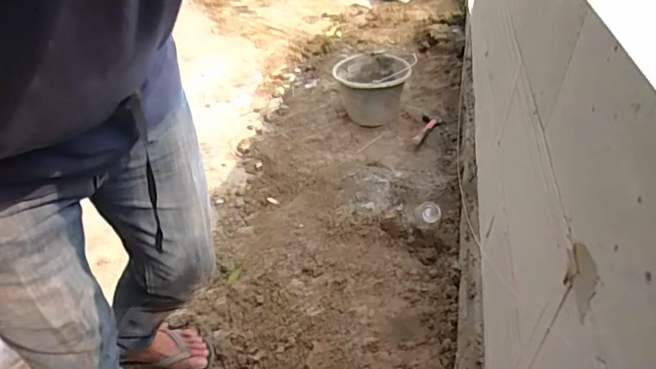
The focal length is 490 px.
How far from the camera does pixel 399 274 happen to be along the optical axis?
1.224 metres

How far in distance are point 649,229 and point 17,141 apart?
50.6 cm

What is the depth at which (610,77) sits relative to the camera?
1.657ft

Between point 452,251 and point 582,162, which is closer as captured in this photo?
point 582,162

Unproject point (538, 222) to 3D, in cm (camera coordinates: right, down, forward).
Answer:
(29.0, 5.2, 66.7)

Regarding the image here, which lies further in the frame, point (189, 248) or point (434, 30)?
point (434, 30)

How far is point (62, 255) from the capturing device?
63.5 centimetres

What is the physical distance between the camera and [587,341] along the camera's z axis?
1.494ft

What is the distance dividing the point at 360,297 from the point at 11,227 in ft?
2.642

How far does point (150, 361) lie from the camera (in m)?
1.107

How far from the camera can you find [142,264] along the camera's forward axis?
796mm

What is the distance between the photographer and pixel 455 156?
157.4 centimetres

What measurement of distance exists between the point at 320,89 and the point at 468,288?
1.297 meters

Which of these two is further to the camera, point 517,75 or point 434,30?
point 434,30

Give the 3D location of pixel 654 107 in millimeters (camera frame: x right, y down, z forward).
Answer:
(271, -64, 400)

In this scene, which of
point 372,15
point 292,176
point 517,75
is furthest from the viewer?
point 372,15

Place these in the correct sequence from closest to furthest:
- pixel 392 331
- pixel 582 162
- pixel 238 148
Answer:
pixel 582 162 < pixel 392 331 < pixel 238 148

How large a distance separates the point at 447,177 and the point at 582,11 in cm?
89.5

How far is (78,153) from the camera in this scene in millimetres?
548

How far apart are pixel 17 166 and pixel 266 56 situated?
6.805ft

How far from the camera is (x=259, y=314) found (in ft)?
4.154

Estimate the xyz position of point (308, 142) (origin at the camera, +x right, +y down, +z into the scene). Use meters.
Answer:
(-0.071, -0.154, 1.777)

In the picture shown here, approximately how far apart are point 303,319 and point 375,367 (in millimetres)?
234
